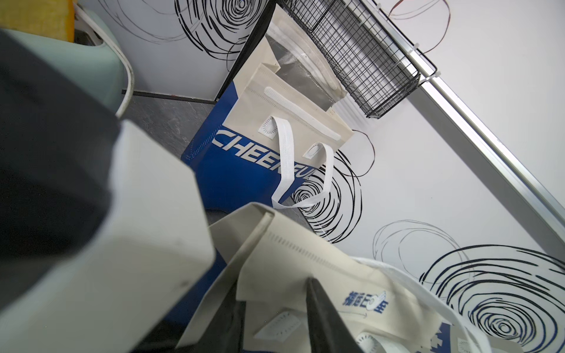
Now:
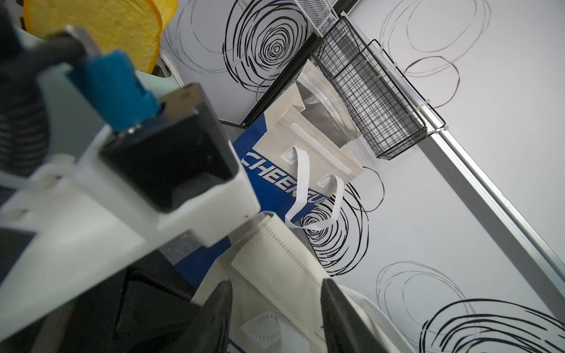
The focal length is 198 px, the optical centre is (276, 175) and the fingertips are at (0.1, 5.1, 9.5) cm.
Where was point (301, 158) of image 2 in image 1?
[282, 128]
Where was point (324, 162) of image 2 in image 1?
[309, 130]
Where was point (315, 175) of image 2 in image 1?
[300, 146]
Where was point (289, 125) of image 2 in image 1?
[263, 90]
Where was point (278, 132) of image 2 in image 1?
[251, 100]
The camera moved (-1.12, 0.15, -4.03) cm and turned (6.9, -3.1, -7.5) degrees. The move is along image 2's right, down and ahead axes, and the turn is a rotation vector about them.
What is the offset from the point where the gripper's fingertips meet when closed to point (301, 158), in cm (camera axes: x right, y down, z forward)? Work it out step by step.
Same point in image 1: (282, 128)
Lens distortion: small
With the camera's turn undone = (282, 128) rotated by (-6.9, 3.1, 7.5) degrees = (297, 154)
Parallax in x = 297 - 301 = -4 px, too small to triangulate
Depth ≈ 28.8 cm
Right of the camera = (x - centre x) * depth / focal length = (301 - 276) * 28.8 / 198 = 3.6 cm
Down from the camera = (y - centre y) * depth / focal length = (158 - 175) * 28.8 / 198 = -2.5 cm
From the fingertips = (right, down, depth) - fingertips = (3.6, -2.5, 28.8) - (0.1, 5.1, 9.5) = (3.5, -7.6, 19.3) cm
Is that point where the fingertips would close? no
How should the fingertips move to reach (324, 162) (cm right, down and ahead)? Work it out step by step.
Same point in image 1: (309, 130)
Lens distortion: small
With the camera's turn undone = (309, 130) rotated by (-6.9, 3.1, 7.5) degrees = (323, 159)
Parallax in y = 159 - 162 = -3 px, too small to triangulate
Depth ≈ 32.1 cm
Right of the camera = (x - centre x) * depth / focal length = (324 - 276) * 32.1 / 198 = 7.8 cm
Down from the camera = (y - centre y) * depth / focal length = (162 - 175) * 32.1 / 198 = -2.1 cm
From the fingertips = (right, down, depth) - fingertips = (7.8, -2.1, 32.1) - (0.1, 5.1, 9.5) = (7.7, -7.2, 22.6) cm
Is that point where the fingertips would close? no
